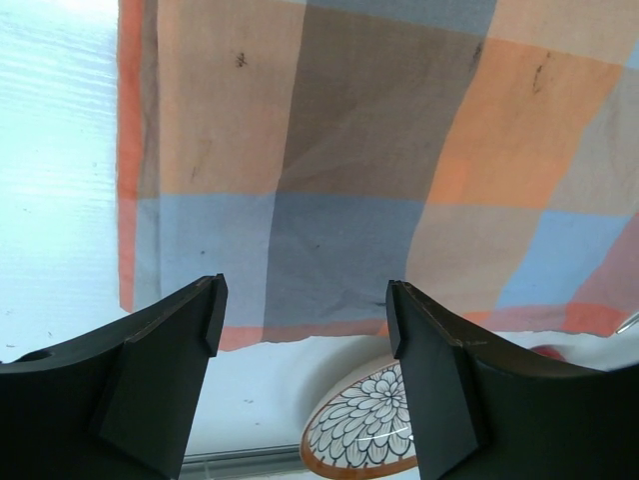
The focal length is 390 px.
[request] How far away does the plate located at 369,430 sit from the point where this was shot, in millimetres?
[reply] It's roughly 426 mm from the lens.
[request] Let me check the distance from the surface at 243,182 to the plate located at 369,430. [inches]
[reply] Roughly 12.8 in.
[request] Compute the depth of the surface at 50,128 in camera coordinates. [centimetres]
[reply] Its depth is about 19.4 cm.
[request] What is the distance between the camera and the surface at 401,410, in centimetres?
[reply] Its depth is about 42.2 cm.
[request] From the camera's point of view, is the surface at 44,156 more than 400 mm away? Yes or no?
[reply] no
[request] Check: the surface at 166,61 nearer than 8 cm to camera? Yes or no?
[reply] no
